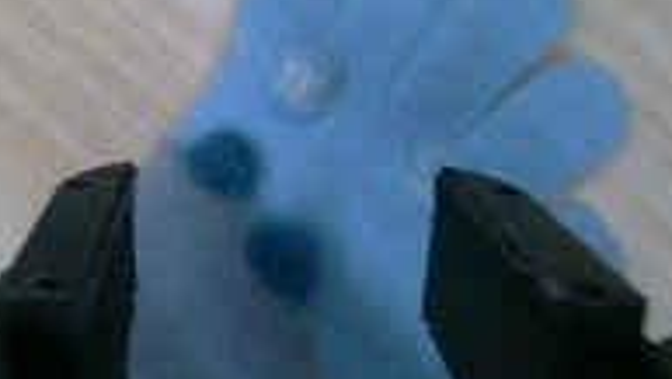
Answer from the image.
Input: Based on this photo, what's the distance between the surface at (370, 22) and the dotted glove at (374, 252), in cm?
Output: 4.3
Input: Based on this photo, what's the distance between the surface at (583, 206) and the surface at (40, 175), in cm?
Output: 10.1
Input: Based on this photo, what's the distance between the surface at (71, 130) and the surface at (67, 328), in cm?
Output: 7.8
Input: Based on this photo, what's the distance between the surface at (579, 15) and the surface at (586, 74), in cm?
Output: 1.3
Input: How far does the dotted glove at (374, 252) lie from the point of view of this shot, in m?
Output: 0.130
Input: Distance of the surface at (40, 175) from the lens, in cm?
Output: 13.6
